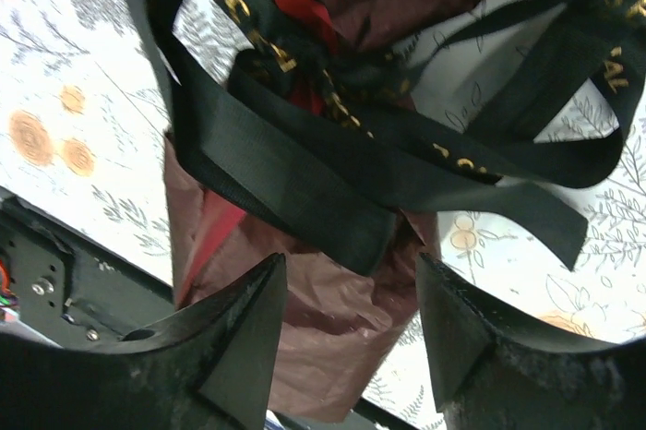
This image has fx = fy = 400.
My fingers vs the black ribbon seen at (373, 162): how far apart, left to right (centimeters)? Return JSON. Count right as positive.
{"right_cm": 0.7}
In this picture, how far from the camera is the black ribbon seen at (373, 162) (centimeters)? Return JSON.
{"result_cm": 12.7}
